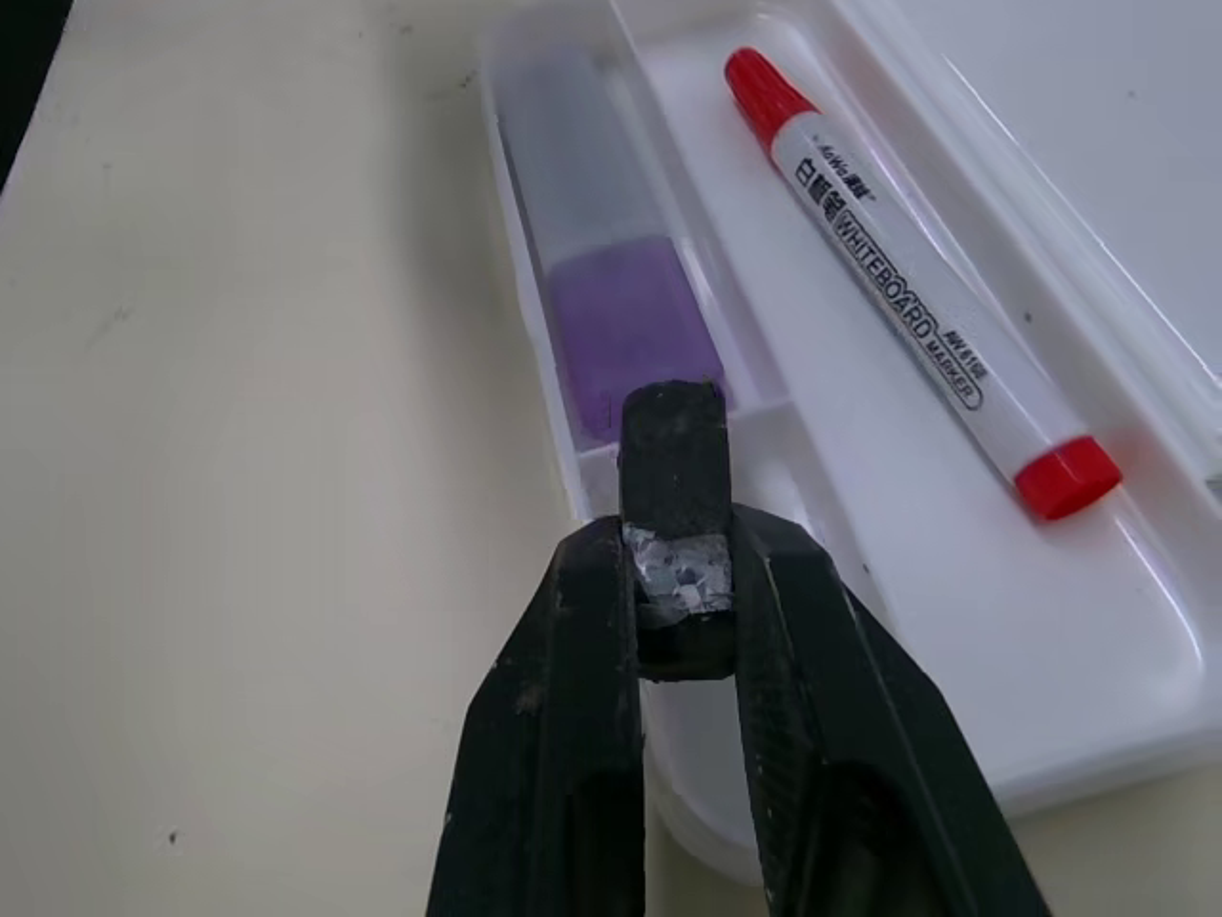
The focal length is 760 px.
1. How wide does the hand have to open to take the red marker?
0.015 meters
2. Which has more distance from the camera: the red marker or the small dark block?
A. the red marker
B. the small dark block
A.
